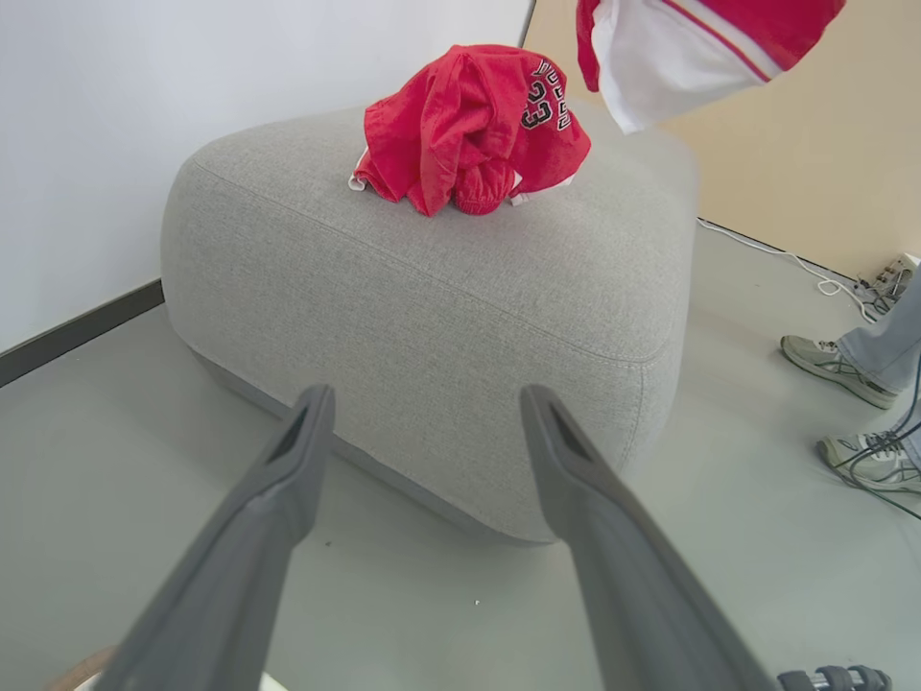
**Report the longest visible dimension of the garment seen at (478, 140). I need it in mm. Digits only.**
190

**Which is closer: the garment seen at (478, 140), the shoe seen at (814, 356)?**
garment

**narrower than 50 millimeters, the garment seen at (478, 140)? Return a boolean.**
False

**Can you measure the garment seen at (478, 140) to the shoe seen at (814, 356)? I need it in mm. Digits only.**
1137

